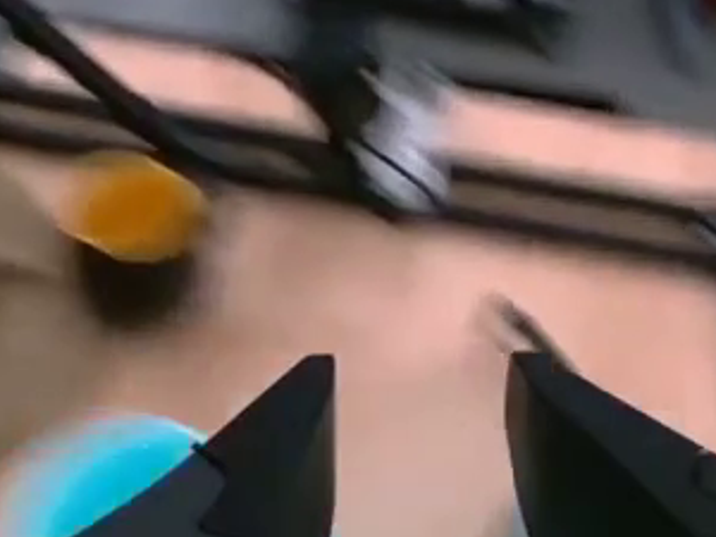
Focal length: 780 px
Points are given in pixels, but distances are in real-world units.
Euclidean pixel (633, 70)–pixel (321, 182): 209.6 centimeters
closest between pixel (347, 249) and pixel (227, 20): pixel (347, 249)
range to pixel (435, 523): 53.3 centimeters
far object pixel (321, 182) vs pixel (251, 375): pixel (321, 182)
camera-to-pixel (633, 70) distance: 249.6 centimeters
